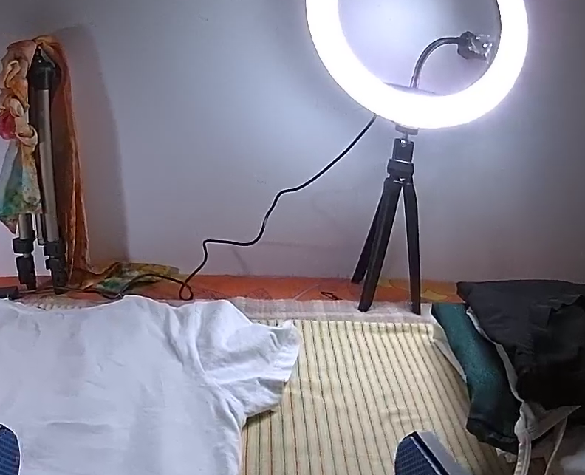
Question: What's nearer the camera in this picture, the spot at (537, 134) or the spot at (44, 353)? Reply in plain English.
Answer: Closer: the spot at (44, 353)

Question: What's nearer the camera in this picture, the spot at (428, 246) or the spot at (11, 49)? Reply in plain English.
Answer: Closer: the spot at (11, 49)

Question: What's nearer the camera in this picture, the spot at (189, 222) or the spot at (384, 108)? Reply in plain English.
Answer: Closer: the spot at (384, 108)

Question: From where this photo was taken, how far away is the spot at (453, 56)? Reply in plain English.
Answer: It's 50.7 cm away.

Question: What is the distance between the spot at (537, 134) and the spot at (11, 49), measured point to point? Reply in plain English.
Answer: It comes to 68.2 cm.

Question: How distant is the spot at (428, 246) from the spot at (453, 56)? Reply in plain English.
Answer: Somewhere around 25.6 cm.

